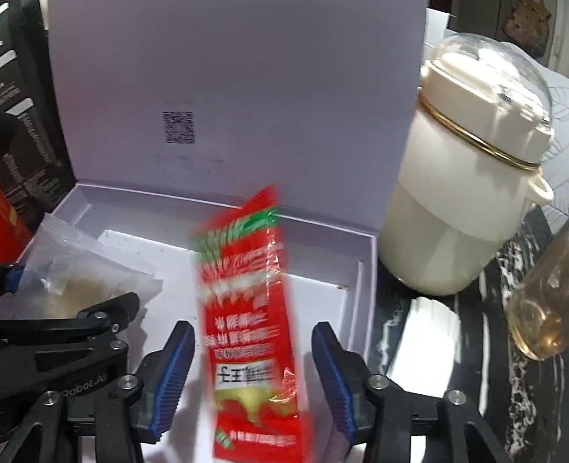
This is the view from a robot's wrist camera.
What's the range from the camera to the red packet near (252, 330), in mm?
Close to 110 millimeters.
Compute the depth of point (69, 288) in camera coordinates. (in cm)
Somewhere near 12.4 centimeters.
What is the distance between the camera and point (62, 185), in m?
Maybe 0.195 meters.
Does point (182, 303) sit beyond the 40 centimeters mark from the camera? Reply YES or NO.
NO
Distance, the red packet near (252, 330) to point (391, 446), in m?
I get 0.075 meters.
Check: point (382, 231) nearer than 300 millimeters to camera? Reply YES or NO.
YES
